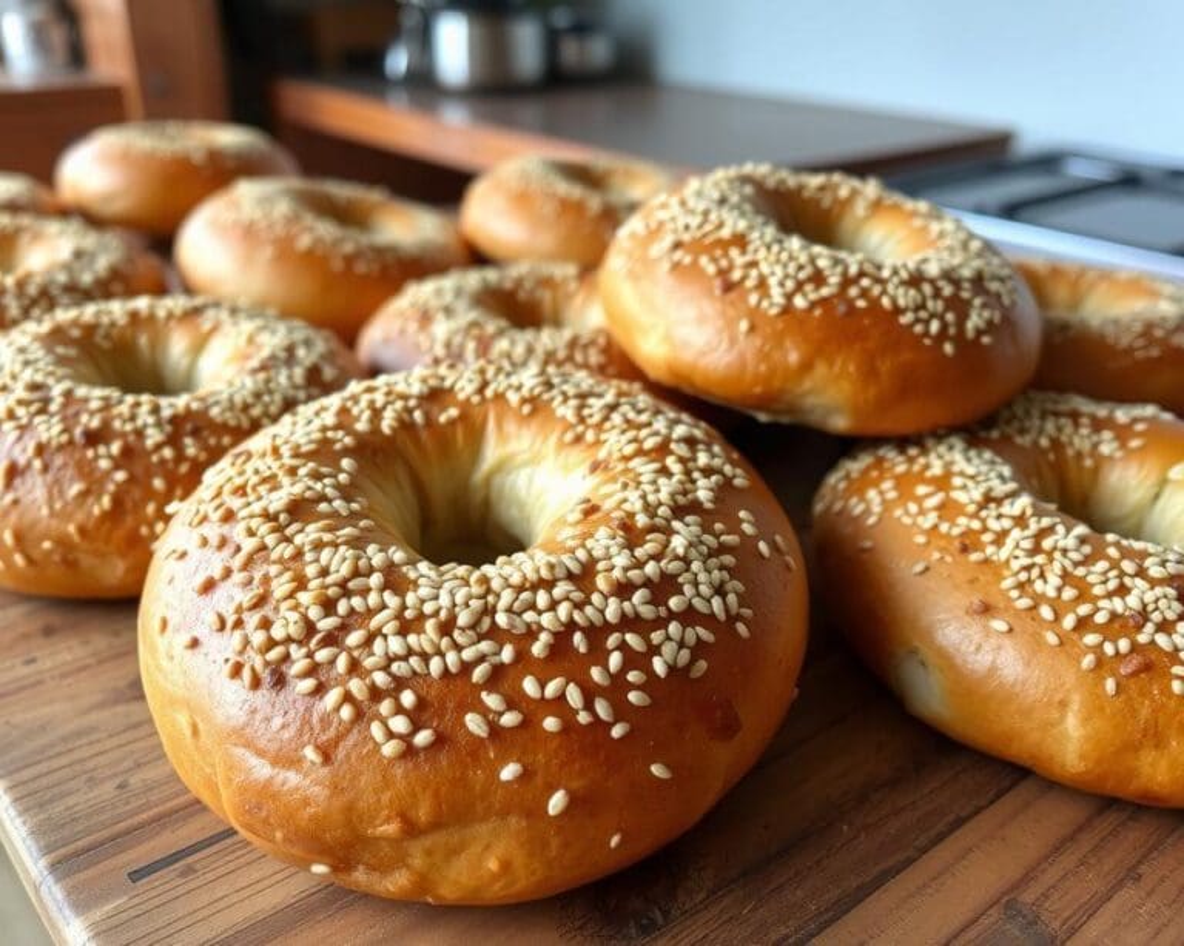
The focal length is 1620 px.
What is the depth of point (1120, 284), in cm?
32.9
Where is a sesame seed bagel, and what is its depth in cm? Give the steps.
Location: (486, 650)
Edges: (144, 669), (805, 590)
Size in the image = sqrt((805 - 144)^2 + (669 - 590)^2) = 666 px
Real size: about 10.8 cm
Depth = focal length * real size / size in the image = 1620 * 10.8 / 666 = 26.3 cm
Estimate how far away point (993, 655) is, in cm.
27.4
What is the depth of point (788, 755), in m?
0.280
